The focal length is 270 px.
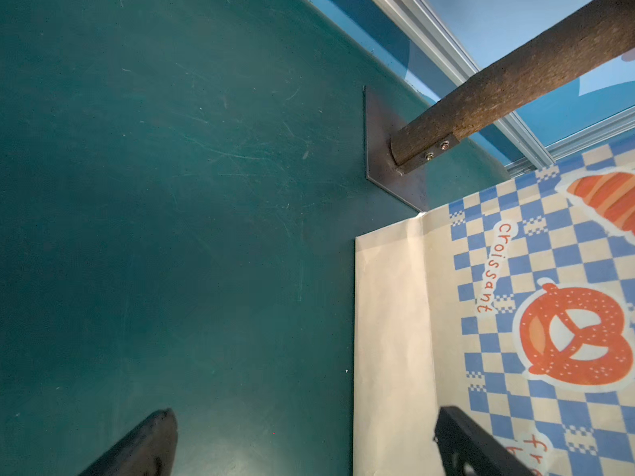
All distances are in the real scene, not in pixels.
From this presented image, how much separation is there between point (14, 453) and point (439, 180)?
1.695 ft

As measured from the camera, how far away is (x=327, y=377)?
22.5 cm

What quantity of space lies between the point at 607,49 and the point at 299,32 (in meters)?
0.284

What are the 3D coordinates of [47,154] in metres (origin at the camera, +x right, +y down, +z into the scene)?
(-0.152, -0.044, 0.148)

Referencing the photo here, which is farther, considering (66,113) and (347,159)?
(347,159)

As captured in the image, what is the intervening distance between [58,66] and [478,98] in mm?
360

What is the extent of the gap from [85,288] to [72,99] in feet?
0.359

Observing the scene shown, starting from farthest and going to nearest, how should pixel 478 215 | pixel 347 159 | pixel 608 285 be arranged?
pixel 347 159, pixel 478 215, pixel 608 285

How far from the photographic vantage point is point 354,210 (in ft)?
0.997

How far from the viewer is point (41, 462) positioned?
0.375ft

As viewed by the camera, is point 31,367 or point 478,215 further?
point 478,215

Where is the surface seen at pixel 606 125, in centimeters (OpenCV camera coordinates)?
(69.3, -25.1, 69.2)

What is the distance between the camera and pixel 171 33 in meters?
0.218

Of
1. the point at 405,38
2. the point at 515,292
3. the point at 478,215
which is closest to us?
the point at 515,292

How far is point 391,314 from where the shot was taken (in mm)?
225

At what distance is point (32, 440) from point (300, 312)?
0.538 feet

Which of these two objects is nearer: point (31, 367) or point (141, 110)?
point (31, 367)

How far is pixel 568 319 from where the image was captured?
0.148m

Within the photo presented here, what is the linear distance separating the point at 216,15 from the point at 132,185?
0.587 ft

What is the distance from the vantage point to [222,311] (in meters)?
0.185

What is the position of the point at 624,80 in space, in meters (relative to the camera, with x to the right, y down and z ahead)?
(0.601, -0.289, 0.573)

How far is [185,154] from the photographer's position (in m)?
0.199

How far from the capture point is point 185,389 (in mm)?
158
